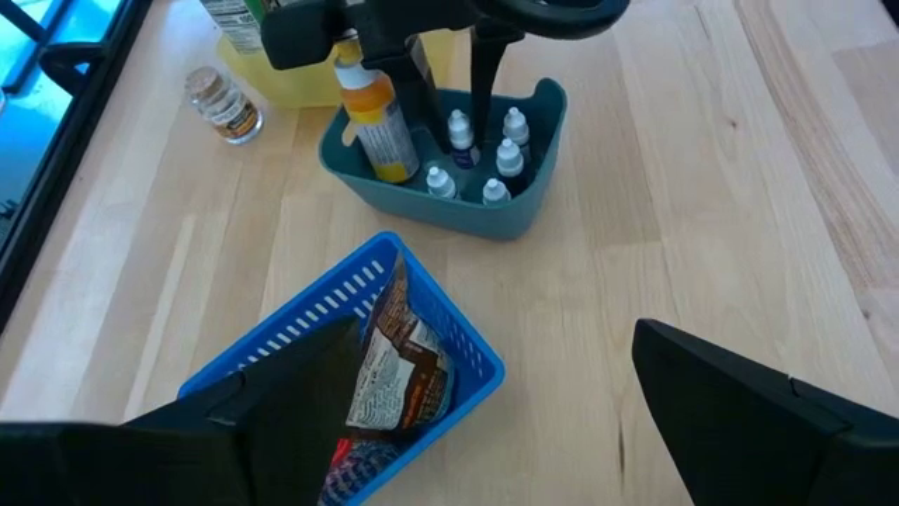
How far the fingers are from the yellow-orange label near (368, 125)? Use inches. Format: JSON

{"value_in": 9.1}

